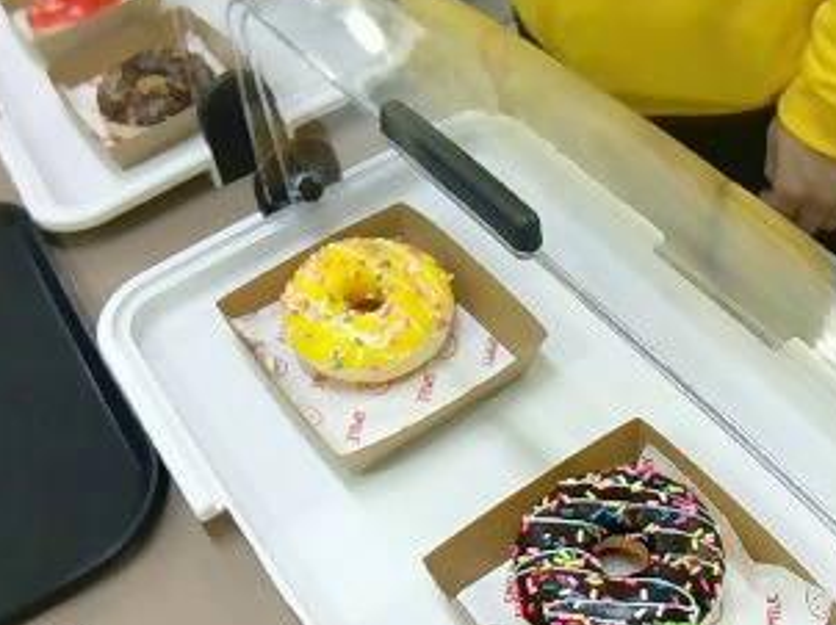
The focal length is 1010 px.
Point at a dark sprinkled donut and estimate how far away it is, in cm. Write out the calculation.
Location: (632, 510)
Opposite edges: (517, 586), (720, 541)
Size in the image = √((720 - 517)² + (586 - 541)²) = 208 px
Actual size ≈ 9.5 cm
Distance = focal length × actual size / size in the image = 1010 × 9.5 / 208 = 46.1 cm
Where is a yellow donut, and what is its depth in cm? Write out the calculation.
Location: (366, 302)
Opposite edges: (283, 311), (452, 311)
Size in the image = 452 - 283 = 169 px
Actual size ≈ 9.5 cm
Distance = focal length × actual size / size in the image = 1010 × 9.5 / 169 = 56.8 cm
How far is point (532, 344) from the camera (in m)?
0.539
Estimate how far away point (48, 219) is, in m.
0.681
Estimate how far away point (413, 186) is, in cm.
66.3
